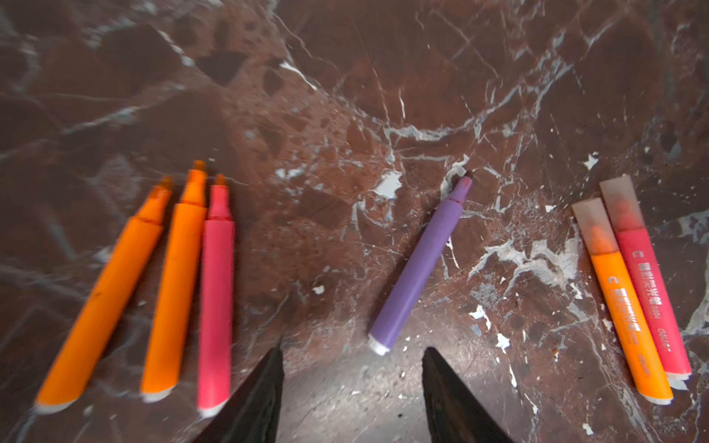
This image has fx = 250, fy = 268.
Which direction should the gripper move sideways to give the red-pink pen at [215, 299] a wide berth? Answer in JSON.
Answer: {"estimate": "right"}
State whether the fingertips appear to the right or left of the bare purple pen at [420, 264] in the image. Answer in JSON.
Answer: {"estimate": "left"}
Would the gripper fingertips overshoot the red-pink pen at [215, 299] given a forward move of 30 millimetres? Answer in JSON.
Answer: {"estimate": false}
